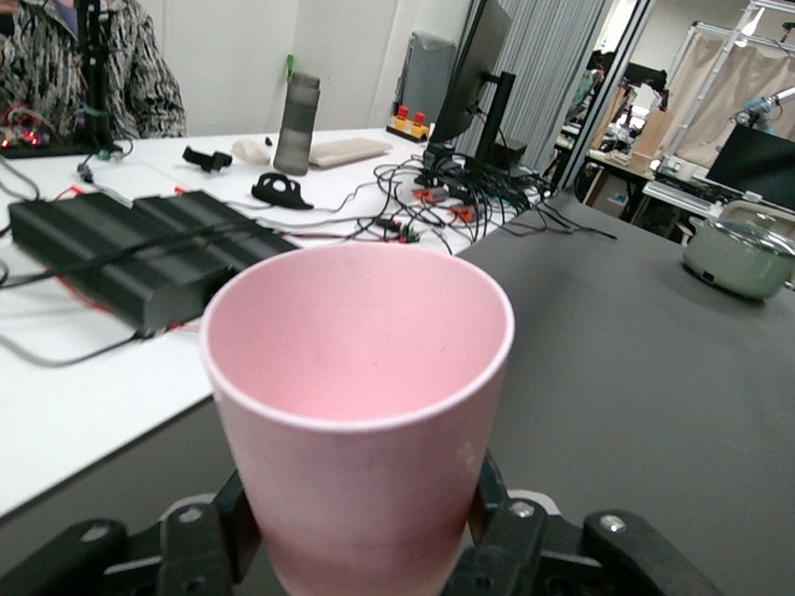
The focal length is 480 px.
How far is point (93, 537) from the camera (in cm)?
10.3
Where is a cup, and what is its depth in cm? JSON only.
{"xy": [354, 356], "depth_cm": 15.3}
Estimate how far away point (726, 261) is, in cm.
122.9
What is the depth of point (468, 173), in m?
1.356
